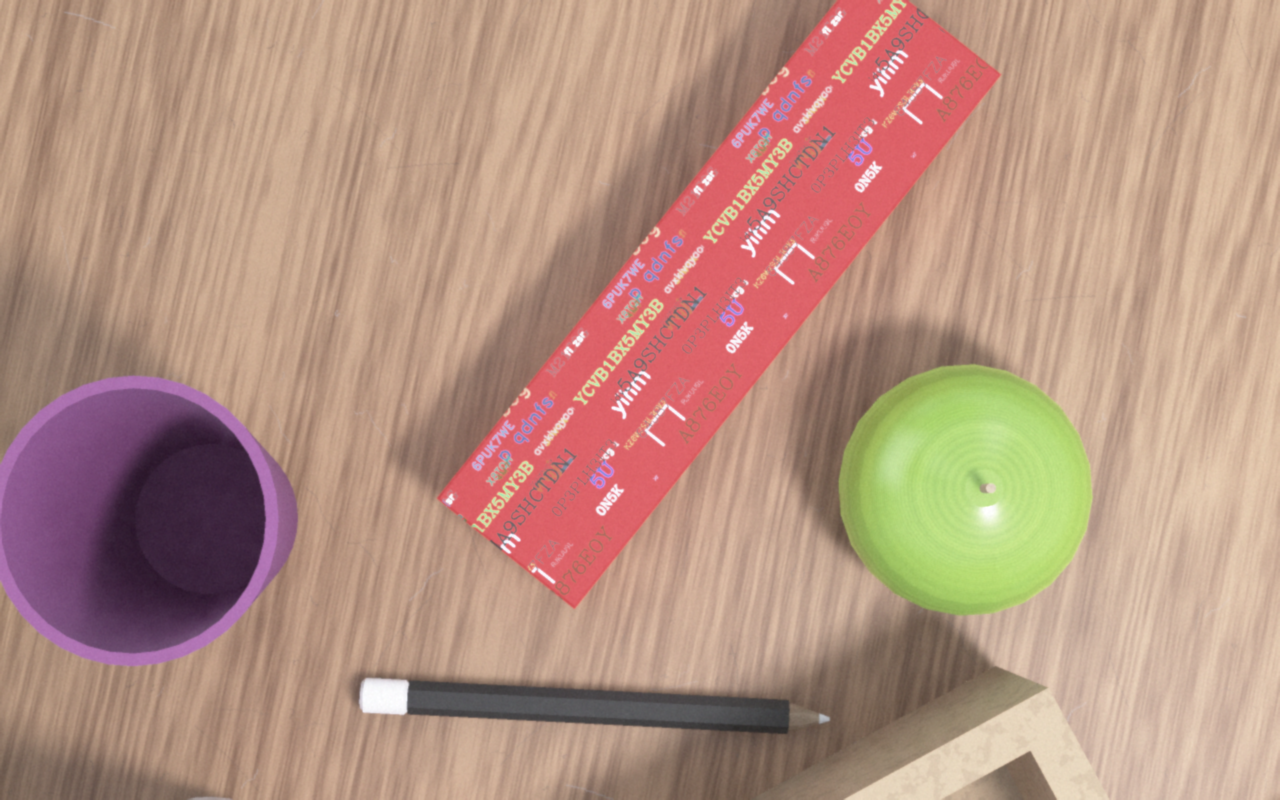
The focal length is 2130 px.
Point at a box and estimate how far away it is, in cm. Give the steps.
Location: (717, 290)
Edge pixels: (506, 553), (932, 20)
Apparent span = √((932 − 506)² + (553 − 20)²) = 682 px
Physical span ≈ 18.6 cm
Distance = focal length × physical span / apparent span = 2130 × 18.6 / 682 = 58.1 cm
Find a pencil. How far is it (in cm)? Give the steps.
Location: (584, 706)
Edge pixels: (360, 694), (829, 719)
Apparent span = √((829 − 360)² + (719 − 694)²) = 470 px
Physical span ≈ 13.2 cm
Distance = focal length × physical span / apparent span = 2130 × 13.2 / 470 = 59.8 cm
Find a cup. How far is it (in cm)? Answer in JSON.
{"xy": [139, 520], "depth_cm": 60.4}
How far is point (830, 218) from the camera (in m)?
0.579
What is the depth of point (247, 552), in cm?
60.4
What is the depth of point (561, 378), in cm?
57.6
